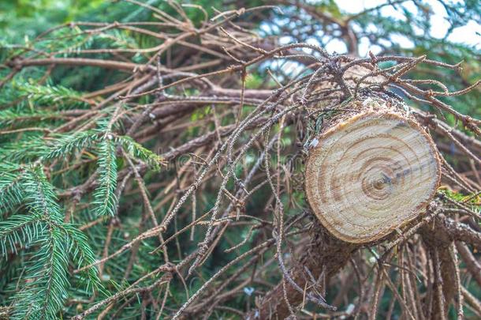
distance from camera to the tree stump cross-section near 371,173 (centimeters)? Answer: ~60.6 centimeters.
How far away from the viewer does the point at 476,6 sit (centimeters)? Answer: ~77.5 centimeters.
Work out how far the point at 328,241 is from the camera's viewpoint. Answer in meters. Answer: ~0.642 meters.
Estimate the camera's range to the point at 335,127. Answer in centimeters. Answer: ~59.5 centimeters.
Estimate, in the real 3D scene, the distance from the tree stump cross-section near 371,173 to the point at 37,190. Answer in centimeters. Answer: ~27.8 centimeters.
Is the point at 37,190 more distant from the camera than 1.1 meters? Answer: No.
